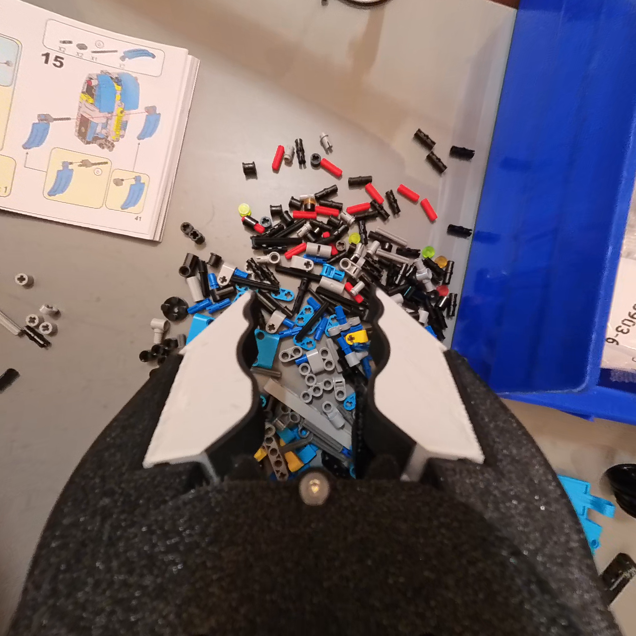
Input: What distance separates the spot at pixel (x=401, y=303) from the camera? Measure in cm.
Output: 18.0 cm
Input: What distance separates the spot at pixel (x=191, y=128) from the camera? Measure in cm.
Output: 17.9 cm
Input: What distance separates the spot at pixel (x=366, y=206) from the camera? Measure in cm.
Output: 18.1 cm
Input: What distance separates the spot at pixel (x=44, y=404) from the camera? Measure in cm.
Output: 16.9 cm
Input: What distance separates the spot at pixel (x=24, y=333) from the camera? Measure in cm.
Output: 16.7 cm
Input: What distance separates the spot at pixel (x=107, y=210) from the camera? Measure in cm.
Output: 17.1 cm
